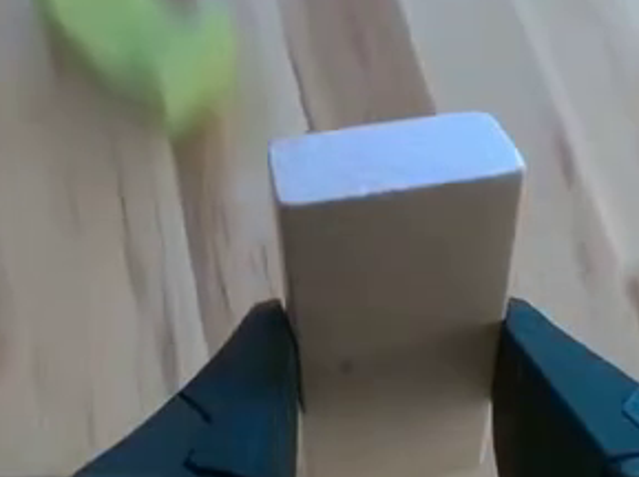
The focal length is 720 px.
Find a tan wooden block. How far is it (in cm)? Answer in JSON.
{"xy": [399, 188], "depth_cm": 8.1}
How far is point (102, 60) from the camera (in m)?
0.223
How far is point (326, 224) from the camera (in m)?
0.083
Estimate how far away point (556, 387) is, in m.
0.076
